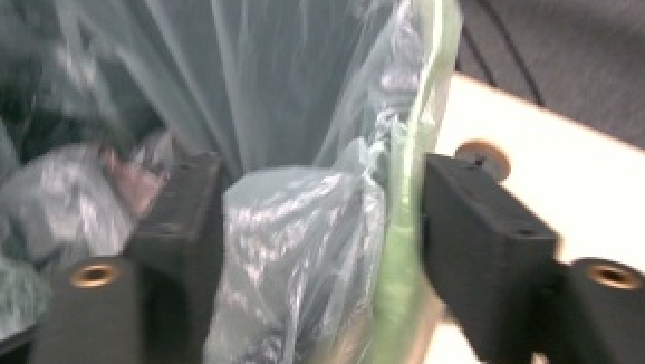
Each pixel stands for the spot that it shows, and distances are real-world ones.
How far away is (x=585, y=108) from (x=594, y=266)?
1378mm

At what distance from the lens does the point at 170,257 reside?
7.0 cm

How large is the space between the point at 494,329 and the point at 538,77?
140.2 cm

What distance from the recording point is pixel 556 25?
4.695 ft

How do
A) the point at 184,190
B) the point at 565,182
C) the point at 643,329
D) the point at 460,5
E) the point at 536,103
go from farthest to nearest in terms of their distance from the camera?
1. the point at 460,5
2. the point at 536,103
3. the point at 565,182
4. the point at 184,190
5. the point at 643,329

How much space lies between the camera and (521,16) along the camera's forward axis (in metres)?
1.45

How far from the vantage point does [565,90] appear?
131.1cm

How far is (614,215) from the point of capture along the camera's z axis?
16.70 inches

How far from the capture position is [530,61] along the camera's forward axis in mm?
1359

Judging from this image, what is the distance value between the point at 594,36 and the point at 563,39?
87mm

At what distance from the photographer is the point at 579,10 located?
146.3 centimetres

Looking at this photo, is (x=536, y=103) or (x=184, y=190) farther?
(x=536, y=103)

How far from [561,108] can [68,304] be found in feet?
4.58

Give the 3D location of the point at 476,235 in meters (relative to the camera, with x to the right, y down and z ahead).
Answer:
(0.025, 0.009, 0.081)

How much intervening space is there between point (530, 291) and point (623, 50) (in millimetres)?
1576

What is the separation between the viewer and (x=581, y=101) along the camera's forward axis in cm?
129.5

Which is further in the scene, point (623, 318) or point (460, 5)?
point (460, 5)

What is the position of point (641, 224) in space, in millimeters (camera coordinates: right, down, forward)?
(259, 34, 421)

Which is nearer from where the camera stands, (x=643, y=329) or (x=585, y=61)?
(x=643, y=329)

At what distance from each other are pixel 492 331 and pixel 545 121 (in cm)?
44.0

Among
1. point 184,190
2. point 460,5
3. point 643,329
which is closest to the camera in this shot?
point 643,329

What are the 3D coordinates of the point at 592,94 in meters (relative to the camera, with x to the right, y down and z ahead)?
(0.695, -0.227, 1.306)

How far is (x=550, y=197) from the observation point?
16.96 inches
